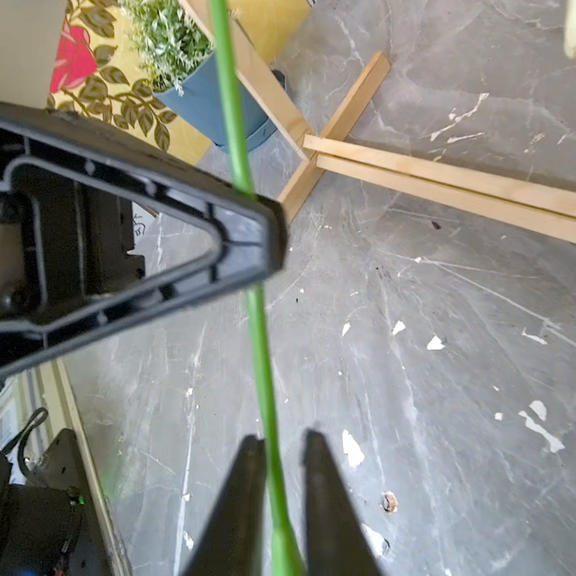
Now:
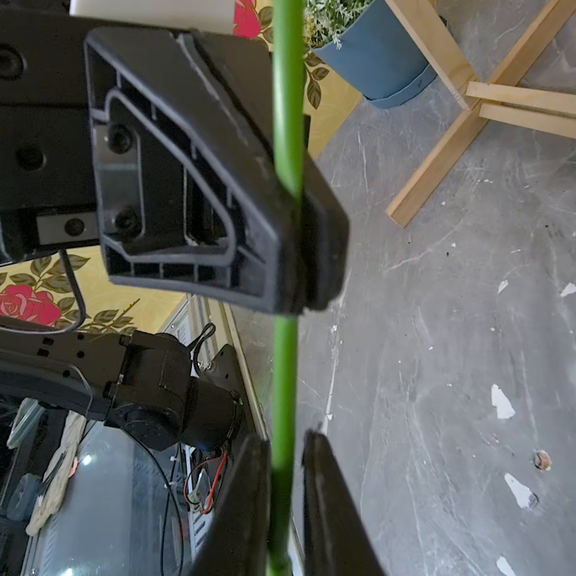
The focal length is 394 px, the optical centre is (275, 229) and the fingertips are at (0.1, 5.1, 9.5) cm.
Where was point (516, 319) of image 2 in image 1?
[359, 361]
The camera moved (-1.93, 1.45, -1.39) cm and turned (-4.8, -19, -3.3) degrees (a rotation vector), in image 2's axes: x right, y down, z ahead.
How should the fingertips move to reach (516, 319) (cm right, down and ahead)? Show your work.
In image 1: (359, 361)
Lens distortion: small, but non-square pixels can throw off triangulation
Estimated depth ≈ 28.3 cm
Right of the camera ≈ 17.3 cm
Down from the camera ≈ 6.0 cm
From the fingertips = (right, down, depth) - fingertips = (17.3, 6.0, 28.3) - (0.1, 5.1, 9.5) = (17.2, 0.9, 18.8) cm
Would closing now pinch that exact spot? no
